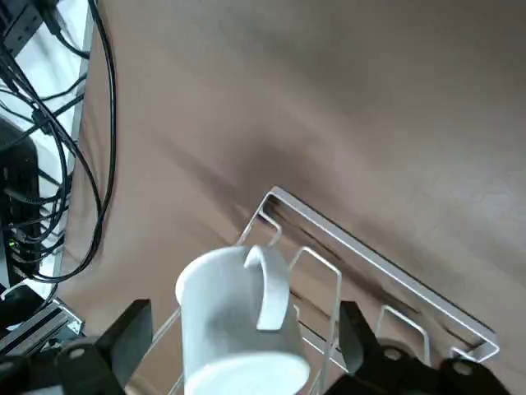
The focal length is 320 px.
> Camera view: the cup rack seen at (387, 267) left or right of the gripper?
right
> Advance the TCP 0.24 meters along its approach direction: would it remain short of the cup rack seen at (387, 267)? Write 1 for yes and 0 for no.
0
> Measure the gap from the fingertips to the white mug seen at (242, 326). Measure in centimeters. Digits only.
1.1
